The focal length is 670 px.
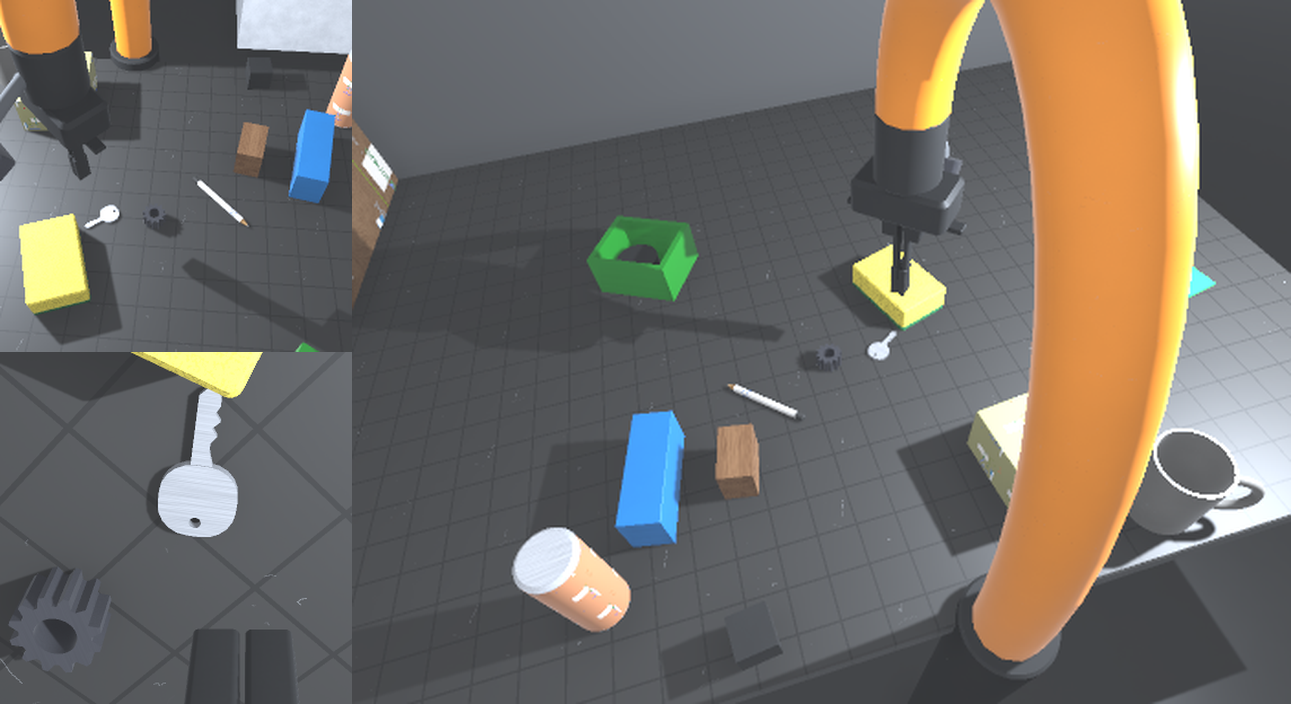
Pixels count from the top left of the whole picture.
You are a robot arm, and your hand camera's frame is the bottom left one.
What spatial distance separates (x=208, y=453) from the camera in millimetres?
214

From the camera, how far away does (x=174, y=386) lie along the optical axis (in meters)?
0.21

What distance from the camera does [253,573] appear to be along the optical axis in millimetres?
238

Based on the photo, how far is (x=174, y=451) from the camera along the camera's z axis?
0.22m

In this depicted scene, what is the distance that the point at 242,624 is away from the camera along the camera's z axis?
0.817 ft

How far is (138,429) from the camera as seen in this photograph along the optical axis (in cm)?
21.6

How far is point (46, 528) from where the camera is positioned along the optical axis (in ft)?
0.78

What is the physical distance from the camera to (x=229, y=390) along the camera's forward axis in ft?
0.55
